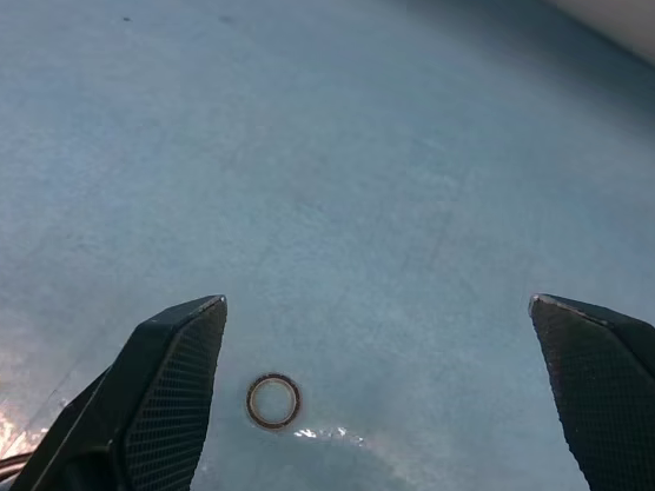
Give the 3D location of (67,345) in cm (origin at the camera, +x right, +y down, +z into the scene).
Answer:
(-9.2, 3.6, 16.3)

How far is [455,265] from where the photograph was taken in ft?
0.752

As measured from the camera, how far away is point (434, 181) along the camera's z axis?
0.250 metres

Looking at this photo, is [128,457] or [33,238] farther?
[33,238]

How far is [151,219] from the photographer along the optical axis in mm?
196

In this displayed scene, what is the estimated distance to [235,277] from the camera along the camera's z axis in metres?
0.195

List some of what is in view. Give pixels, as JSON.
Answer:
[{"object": "tiny wire ring", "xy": [273, 400]}]

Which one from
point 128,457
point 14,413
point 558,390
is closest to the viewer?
point 128,457

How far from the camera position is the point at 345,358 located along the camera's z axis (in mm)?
192

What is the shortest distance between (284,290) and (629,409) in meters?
0.144

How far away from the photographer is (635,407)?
69 mm

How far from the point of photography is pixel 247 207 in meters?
0.213

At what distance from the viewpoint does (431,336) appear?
20.7 cm

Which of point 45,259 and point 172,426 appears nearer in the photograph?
point 172,426

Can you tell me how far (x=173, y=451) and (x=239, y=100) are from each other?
19.8 cm

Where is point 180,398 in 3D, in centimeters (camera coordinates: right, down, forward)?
(-2.4, 2.5, 7.5)

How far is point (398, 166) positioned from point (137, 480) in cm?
21.0

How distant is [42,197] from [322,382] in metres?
0.136
